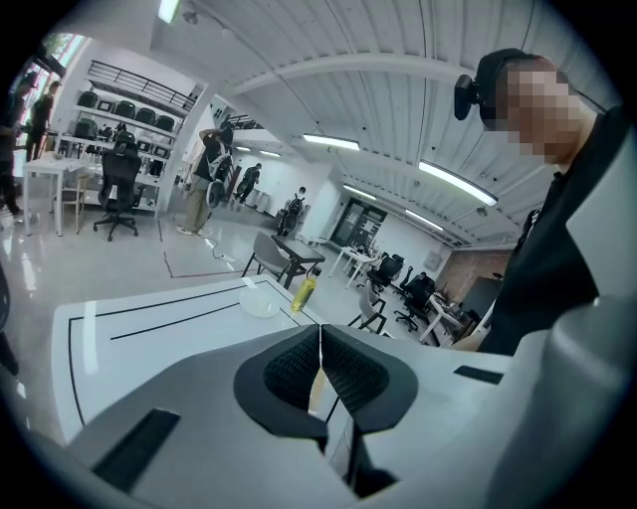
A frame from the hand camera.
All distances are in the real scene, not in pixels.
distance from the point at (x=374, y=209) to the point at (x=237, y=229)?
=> 453 cm
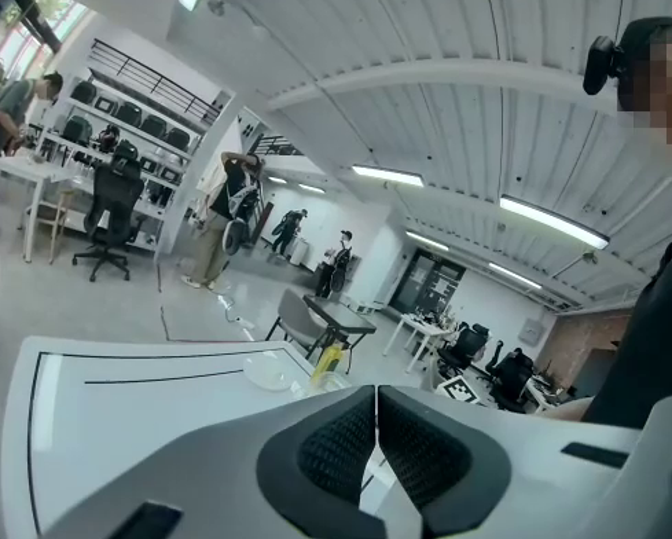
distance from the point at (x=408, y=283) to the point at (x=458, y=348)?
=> 219 cm
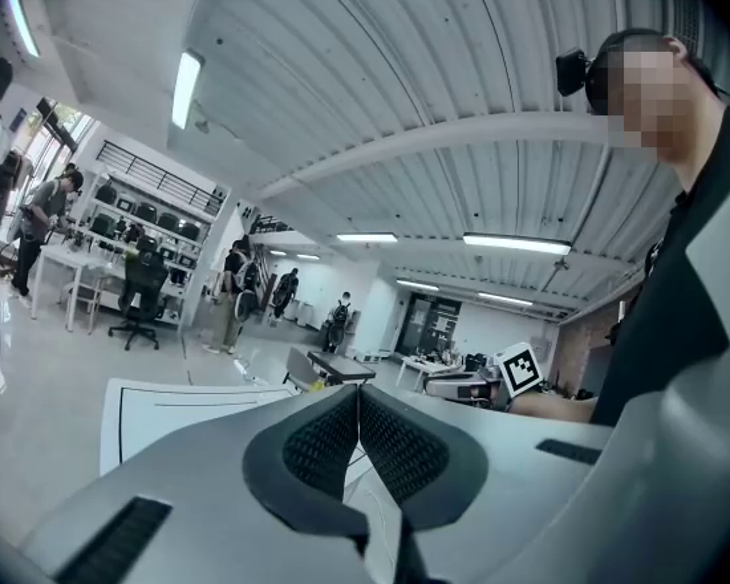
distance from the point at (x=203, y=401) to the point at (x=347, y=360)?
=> 217 cm
